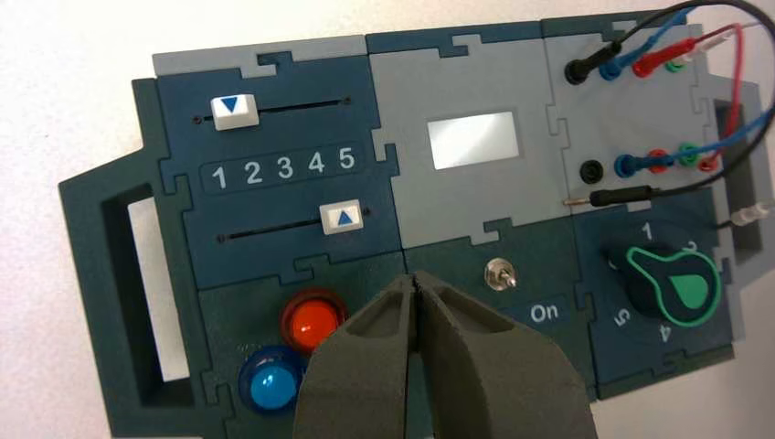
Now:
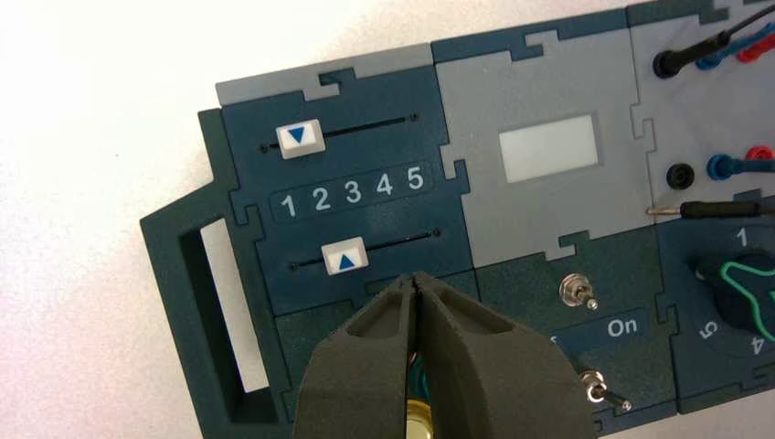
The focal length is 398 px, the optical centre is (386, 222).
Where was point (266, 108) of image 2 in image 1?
[202, 81]
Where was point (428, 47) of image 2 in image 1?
[362, 38]
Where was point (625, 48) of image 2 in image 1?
[540, 55]
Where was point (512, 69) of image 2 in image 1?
[440, 65]
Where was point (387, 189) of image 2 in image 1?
[318, 167]
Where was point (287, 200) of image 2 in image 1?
[218, 172]
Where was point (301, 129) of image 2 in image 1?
[234, 98]
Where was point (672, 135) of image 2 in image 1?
[583, 135]
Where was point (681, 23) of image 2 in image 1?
[587, 38]
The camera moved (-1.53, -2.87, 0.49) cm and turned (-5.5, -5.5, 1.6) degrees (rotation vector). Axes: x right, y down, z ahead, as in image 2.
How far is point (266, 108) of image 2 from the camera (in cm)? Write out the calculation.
Same point in image 1: (202, 81)
Lens distortion: small
With the camera's turn undone = (202, 81) rotated by (5.5, 5.5, -1.6) degrees = (236, 48)
Shift in y = 48 - 108 = -60 px
Pixels from centre = 48 - 222 = -174 px
Depth = (focal length * move down - pixels from centre * move ahead) / shift = (398 * (-2.87) - (-174) * 0.49) / (-60) = (-1142.26 - (-85.26)) / (-60) = -1057 / (-60) = 17.6 cm
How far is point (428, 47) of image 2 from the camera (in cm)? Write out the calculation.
Same point in image 1: (362, 38)
Lens distortion: small
With the camera's turn undone = (362, 38) rotated by (5.5, 5.5, -1.6) degrees = (394, -10)
Shift in y = -10 - 47 = -57 px
Pixels from centre = -10 - 222 = -232 px
Depth = (focal length * move down - pixels from centre * move ahead) / shift = (398 * (-2.87) - (-232) * 0.49) / (-57) = (-1142.26 - (-113.68)) / (-57) = -1028.58 / (-57) = 18.0 cm
